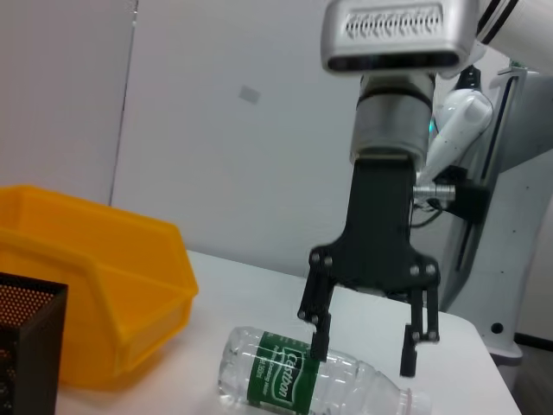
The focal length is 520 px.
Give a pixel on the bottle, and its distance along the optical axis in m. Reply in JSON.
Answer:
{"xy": [284, 377], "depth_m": 0.441}

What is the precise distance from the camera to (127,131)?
86.6cm

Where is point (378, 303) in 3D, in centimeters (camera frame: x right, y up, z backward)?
(15.7, -13.7, -77.4)

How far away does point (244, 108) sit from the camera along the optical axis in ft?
2.737

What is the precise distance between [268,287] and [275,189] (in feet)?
0.573

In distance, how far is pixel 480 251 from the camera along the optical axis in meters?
2.071

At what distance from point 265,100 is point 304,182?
144mm

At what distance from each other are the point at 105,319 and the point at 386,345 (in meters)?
0.359

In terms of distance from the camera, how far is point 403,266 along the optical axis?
0.348 m

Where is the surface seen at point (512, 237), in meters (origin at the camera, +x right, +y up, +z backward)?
(0.934, -0.107, -2.051)

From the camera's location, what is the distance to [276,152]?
840mm

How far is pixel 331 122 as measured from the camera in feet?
2.701

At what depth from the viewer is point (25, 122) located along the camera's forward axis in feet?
2.061

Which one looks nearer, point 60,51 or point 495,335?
point 60,51

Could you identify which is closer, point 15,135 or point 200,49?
point 15,135

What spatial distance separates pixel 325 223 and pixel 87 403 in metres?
0.508

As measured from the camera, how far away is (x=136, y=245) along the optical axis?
21.11 inches

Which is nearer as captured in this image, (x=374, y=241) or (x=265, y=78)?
(x=374, y=241)
